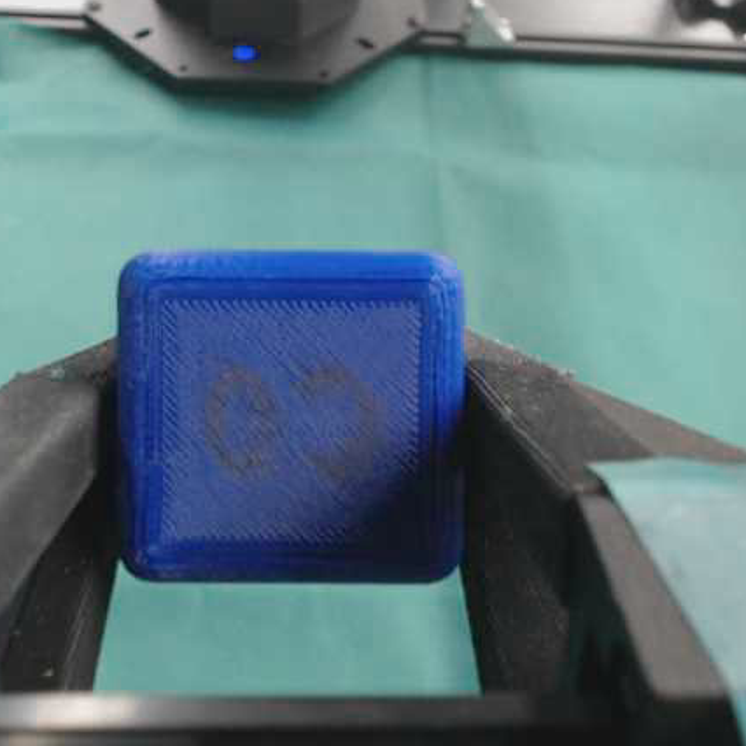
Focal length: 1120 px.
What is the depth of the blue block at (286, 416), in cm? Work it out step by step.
Physical size: about 4.2 cm
Edges: (121, 416), (459, 416)
Apparent size = 459 - 121 = 338 px
Distance = focal length * physical size / apparent size = 1120 * 4.2 / 338 = 13.9 cm
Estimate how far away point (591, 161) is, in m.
0.600
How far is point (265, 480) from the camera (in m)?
0.138
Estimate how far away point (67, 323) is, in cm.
51.1
